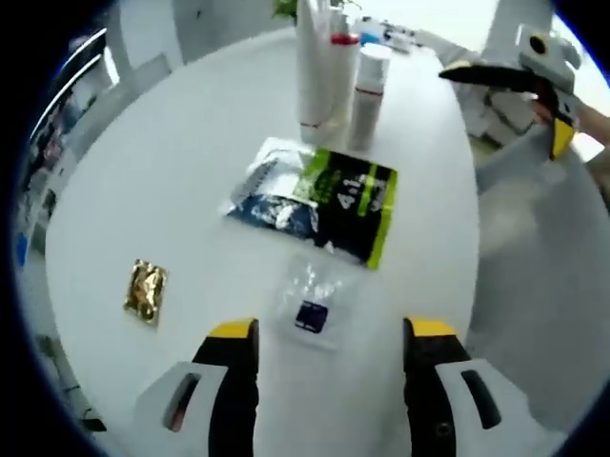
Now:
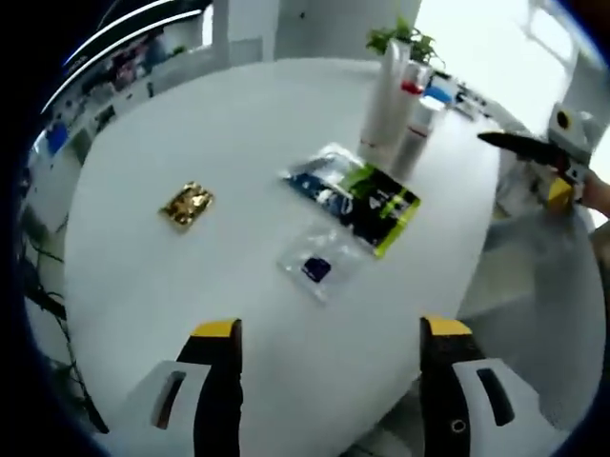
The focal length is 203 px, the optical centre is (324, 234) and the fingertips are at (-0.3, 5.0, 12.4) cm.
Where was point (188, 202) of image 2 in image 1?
[143, 286]
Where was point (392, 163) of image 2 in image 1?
[347, 137]
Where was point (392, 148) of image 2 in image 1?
[342, 119]
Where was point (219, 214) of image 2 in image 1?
[180, 292]
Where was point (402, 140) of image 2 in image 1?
[353, 106]
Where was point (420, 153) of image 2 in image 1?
[378, 114]
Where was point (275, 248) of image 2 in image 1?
[257, 308]
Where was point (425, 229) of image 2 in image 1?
[414, 208]
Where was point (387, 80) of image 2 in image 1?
[311, 39]
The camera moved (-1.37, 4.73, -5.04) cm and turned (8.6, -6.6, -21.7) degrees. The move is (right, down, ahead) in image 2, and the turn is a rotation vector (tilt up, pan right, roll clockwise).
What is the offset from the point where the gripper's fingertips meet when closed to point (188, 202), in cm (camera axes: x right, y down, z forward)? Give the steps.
Match in image 1: (143, 286)
Lens distortion: noticeable, but triangulation still works here
Corrected for the turn = (143, 286) rotated by (-8.6, 6.6, 21.7) degrees = (166, 250)
Disparity in y = 250 - 202 = 48 px
Pixels from centre = 250 - 234 = 16 px
Depth = (focal length · move down - pixels from centre · move ahead) / disparity = (203 · 4.73 - 16 · (-5.04)) / 48 = (960.19 - (-80.64)) / 48 = 1040.83 / 48 = 21.7 cm
Right of the camera ≈ -17.6 cm
Down from the camera ≈ -4.2 cm
Offset = (right, down, depth) - fingertips = (-17.6, -4.2, 21.7) - (-0.3, 5.0, 12.4) = (-17.3, -9.2, 9.3) cm
Between the fingers? no
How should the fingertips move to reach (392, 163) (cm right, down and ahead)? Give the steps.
Match in image 1: (347, 137)
Lens distortion: small
Corrected for the turn = (347, 137) rotated by (-8.6, 6.6, 21.7) degrees = (397, 188)
Disparity in y = 188 - 163 = 25 px
Pixels from centre = 188 - 234 = -46 px
Depth = (focal length · move down - pixels from centre · move ahead) / disparity = (203 · 4.73 - (-46) · (-5.04)) / 25 = (960.19 - 231.84) / 25 = 728.35 / 25 = 29.1 cm
Right of the camera ≈ 10.6 cm
Down from the camera ≈ -11.1 cm
Offset = (right, down, depth) - fingertips = (10.6, -11.1, 29.1) - (-0.3, 5.0, 12.4) = (10.9, -16.1, 16.7) cm
Between the fingers? no
